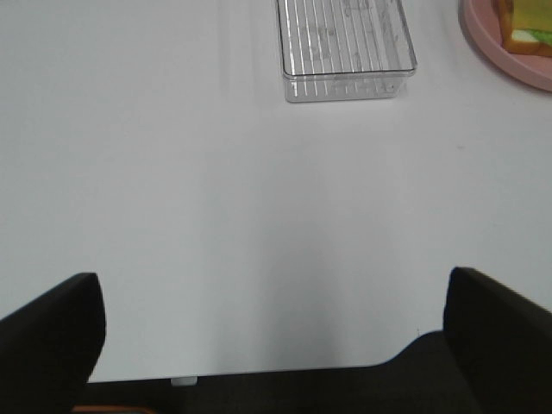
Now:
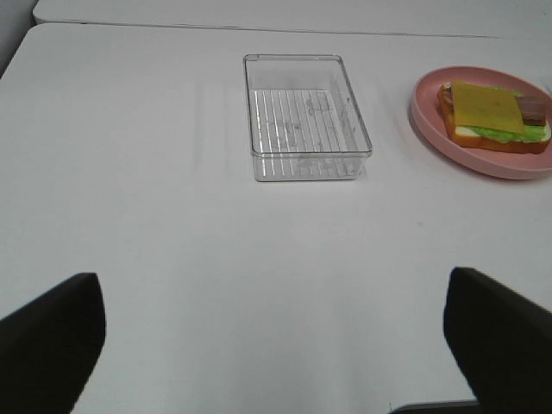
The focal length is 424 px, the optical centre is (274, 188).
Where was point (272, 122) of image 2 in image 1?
[304, 26]
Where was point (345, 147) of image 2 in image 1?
[385, 58]
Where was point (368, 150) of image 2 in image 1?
[412, 68]
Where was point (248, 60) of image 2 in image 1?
out of view
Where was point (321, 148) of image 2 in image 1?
[358, 61]
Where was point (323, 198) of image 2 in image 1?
[358, 120]
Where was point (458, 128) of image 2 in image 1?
[515, 33]
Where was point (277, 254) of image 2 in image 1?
[310, 184]
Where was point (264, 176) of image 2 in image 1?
[295, 97]
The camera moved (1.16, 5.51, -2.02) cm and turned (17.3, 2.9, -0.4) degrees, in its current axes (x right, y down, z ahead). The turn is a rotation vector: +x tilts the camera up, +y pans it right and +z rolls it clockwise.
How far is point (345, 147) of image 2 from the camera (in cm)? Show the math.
Same point in image 1: (385, 58)
Lens distortion: small
Without the rotation = (385, 58) rotated by (-17.3, -2.9, 0.4) degrees = (358, 191)
Disparity in y = 191 - 147 = 44 px
Pixels from centre = 191 - 188 = 3 px
Depth = (focal length × move down - pixels from centre × move ahead) / disparity = (424 × 5.51 - 3 × (-2.02)) / 44 = (2336.24 - (-6.06)) / 44 = 2342.3 / 44 = 53.2 cm
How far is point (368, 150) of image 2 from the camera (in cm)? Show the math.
Same point in image 1: (412, 68)
Lens distortion: small
Without the rotation = (412, 68) rotated by (-17.3, -2.9, 0.4) degrees = (384, 201)
Disparity in y = 201 - 150 = 51 px
Pixels from centre = 201 - 188 = 13 px
Depth = (focal length × move down - pixels from centre × move ahead) / disparity = (424 × 5.51 - 13 × (-2.02)) / 51 = (2336.24 - (-26.26)) / 51 = 2362.5 / 51 = 46.3 cm
